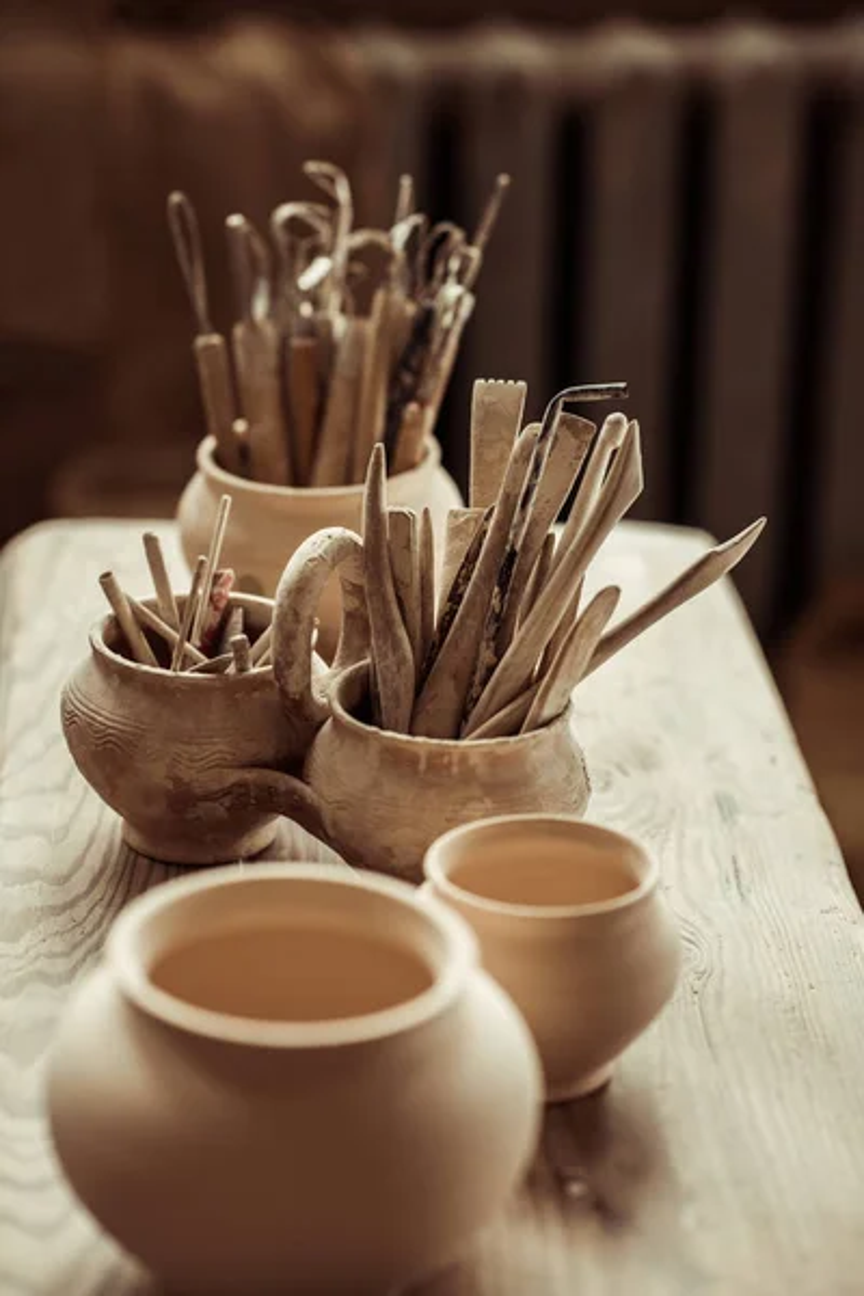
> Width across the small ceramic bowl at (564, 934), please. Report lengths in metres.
0.090
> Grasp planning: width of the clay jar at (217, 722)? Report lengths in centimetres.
11.9
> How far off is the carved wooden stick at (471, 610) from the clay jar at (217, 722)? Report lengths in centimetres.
11.1
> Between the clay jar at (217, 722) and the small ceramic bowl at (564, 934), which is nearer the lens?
small ceramic bowl
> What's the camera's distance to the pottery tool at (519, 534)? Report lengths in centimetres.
121.1
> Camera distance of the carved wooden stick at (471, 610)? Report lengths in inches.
47.9
